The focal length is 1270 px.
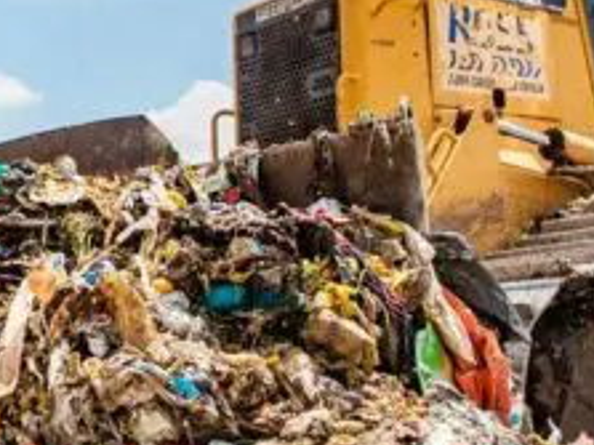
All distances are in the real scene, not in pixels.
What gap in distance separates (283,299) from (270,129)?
220 cm

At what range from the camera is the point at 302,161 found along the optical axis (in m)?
5.27

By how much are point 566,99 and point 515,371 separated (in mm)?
2342

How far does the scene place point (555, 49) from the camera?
21.3ft

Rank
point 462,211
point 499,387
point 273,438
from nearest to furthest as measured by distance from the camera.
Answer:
point 273,438 < point 499,387 < point 462,211

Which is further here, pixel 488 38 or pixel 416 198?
pixel 488 38

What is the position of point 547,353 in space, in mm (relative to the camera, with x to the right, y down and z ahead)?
(926, 497, 5109)

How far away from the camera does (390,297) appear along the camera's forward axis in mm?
4282

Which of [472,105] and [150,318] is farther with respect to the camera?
[472,105]

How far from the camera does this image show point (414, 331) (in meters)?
4.27

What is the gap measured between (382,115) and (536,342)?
127 cm

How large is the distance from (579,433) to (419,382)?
4.26ft

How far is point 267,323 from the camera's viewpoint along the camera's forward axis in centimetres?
413

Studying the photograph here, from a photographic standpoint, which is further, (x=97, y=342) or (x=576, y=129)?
(x=576, y=129)

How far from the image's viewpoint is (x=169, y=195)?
4888 millimetres

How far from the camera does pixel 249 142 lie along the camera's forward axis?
6.27m

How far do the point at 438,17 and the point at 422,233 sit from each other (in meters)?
1.46

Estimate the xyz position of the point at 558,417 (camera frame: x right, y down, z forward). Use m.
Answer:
(0.97, 0.74, 5.12)

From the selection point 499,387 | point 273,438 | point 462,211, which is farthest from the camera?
point 462,211

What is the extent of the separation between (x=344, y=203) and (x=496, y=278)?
676 millimetres

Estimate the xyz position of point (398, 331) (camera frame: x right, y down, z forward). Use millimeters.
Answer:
(311, 350, 4210)

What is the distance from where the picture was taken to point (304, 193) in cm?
525

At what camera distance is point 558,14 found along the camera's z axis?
256 inches
